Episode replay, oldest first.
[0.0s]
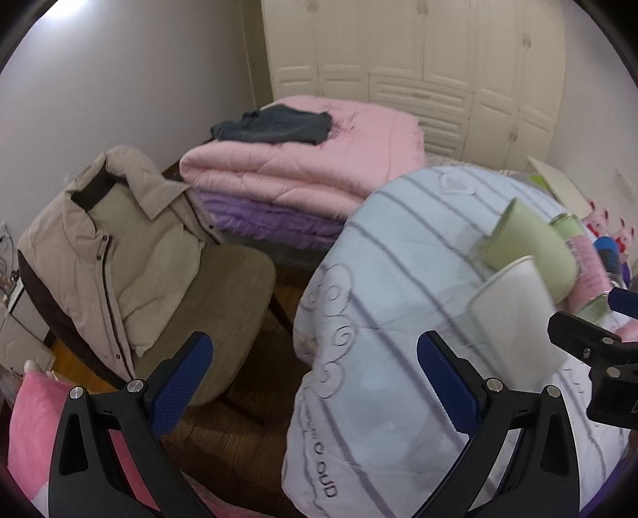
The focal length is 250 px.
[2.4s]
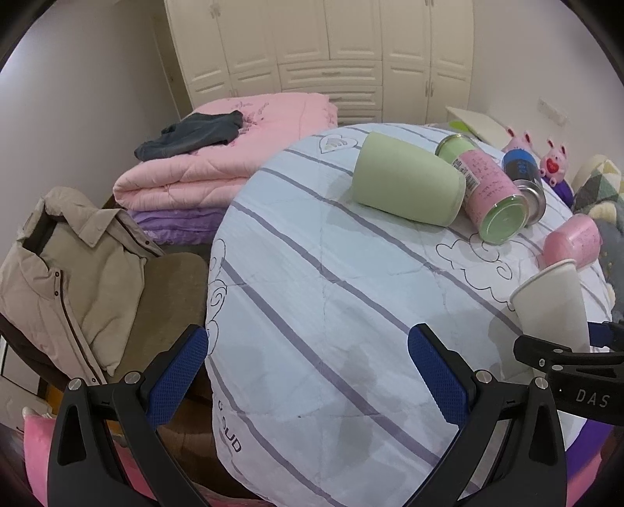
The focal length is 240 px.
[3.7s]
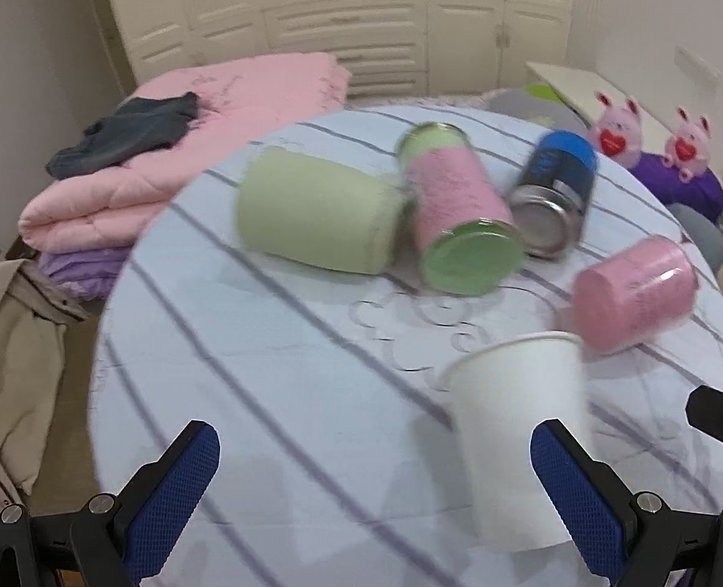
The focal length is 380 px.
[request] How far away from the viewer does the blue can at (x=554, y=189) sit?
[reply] 22.2 centimetres.
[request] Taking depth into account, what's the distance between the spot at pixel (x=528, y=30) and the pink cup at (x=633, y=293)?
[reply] 202.1 centimetres.
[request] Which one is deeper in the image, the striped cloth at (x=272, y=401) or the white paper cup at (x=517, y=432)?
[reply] The striped cloth.
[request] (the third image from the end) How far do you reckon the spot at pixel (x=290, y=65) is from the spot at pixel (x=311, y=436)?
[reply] 216.5 centimetres.
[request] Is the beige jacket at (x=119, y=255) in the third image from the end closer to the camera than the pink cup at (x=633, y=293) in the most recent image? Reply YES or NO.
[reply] NO.
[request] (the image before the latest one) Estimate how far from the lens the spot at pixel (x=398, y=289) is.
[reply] 18.0 centimetres.
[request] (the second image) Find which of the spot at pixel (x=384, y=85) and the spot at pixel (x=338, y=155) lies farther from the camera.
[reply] The spot at pixel (x=384, y=85).
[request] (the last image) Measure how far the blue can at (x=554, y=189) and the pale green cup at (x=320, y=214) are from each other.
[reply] 15.6 centimetres.
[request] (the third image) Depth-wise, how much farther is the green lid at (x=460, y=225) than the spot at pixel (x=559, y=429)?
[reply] 11.0 centimetres.
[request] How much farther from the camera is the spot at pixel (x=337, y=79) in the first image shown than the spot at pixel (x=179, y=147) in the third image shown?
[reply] 69.7 centimetres.
